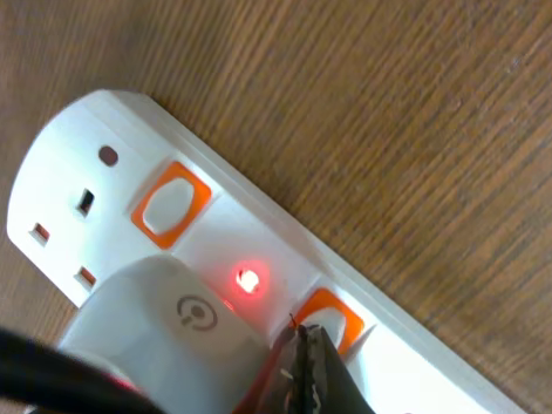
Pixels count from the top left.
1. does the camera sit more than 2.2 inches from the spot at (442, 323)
Yep.
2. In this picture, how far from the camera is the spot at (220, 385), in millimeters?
75 millimeters.
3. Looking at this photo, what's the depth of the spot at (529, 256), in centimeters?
9.5 centimeters.
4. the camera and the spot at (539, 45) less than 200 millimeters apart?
Yep.
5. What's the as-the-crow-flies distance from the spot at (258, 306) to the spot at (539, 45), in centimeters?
9.4 centimeters.
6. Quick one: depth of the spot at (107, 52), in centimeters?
13.7 centimeters.
